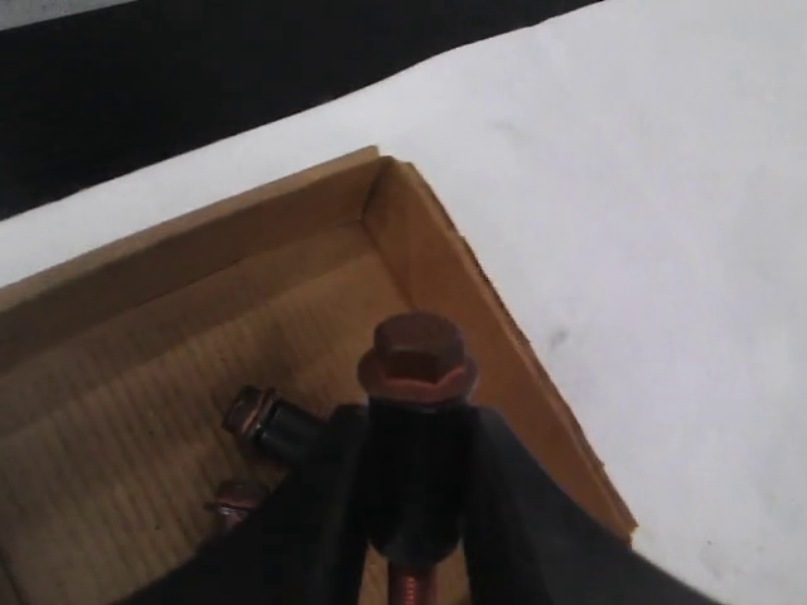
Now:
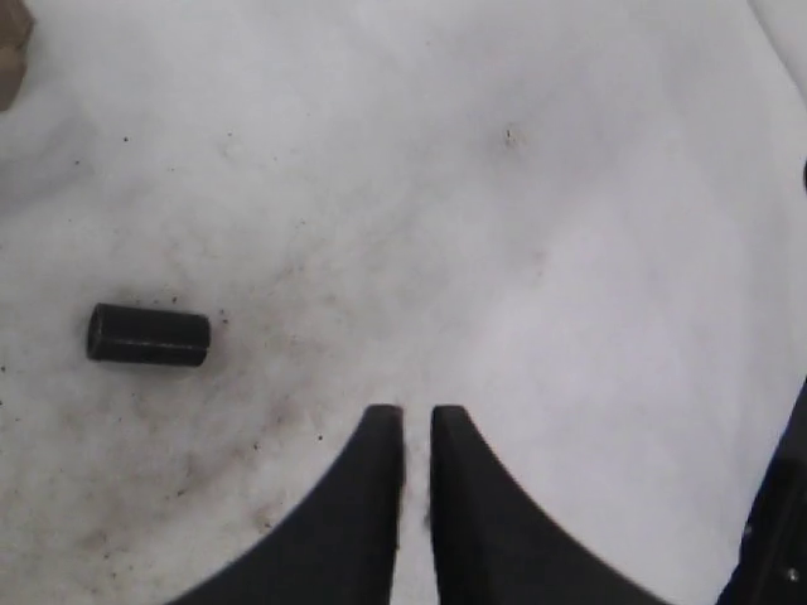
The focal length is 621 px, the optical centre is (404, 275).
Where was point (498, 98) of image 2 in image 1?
out of view
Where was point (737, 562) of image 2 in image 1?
out of view
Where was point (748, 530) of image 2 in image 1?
out of view
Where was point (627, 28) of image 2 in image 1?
out of view
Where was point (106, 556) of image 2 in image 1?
out of view
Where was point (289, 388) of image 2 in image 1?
out of view
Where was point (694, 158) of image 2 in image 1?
out of view
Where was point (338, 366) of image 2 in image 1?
out of view
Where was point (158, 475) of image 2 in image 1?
out of view
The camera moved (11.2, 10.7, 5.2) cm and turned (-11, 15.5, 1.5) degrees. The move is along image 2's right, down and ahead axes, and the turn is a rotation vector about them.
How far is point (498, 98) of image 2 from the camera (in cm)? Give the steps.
Same point in image 1: out of view, so can't triangulate
Estimated depth ~ 33.0 cm
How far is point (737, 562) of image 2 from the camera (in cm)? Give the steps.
Same point in image 1: out of view, so can't triangulate
Estimated depth ~ 38.2 cm
